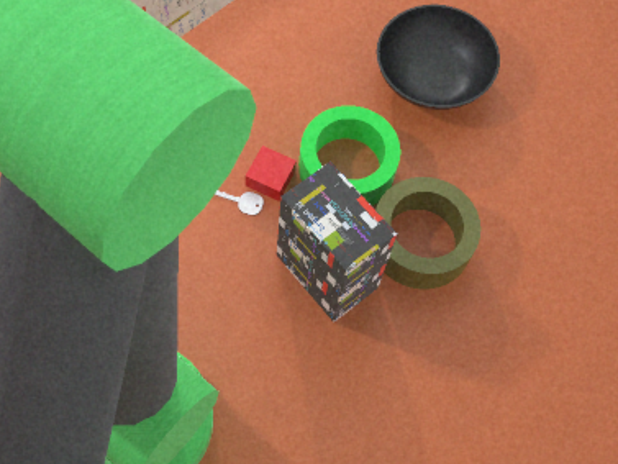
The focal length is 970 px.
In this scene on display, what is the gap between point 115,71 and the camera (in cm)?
42.5

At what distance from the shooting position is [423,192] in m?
1.06

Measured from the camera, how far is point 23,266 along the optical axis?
469 millimetres

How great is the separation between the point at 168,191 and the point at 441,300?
2.124 feet

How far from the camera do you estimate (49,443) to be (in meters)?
0.51

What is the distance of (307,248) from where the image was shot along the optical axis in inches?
37.79

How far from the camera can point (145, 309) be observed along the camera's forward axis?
61.6cm

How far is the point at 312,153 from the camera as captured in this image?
106.9 cm

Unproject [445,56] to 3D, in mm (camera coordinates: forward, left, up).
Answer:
(1177, -162, 211)

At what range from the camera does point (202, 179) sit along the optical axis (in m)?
0.49

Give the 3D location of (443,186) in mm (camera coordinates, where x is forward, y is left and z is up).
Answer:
(1063, -143, 50)

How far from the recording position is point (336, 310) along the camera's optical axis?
1.01 meters

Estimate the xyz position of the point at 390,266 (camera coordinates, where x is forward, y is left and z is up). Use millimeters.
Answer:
(1045, -85, -36)
